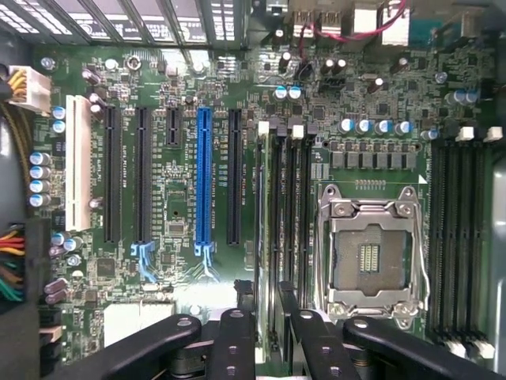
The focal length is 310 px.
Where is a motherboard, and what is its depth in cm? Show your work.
Position in the image: (266, 165)
Edges: (32, 204), (473, 200)
Apparent size = sqrt((473 - 32)^2 + (204 - 200)^2) = 441 px
Physical size: about 30.4 cm
Depth = focal length * physical size / apparent size = 310 * 30.4 / 441 = 21.4 cm
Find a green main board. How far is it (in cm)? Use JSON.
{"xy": [232, 82], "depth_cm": 21.5}
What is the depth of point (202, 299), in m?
0.217
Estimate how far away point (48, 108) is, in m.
0.207
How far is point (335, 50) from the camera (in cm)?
21.6
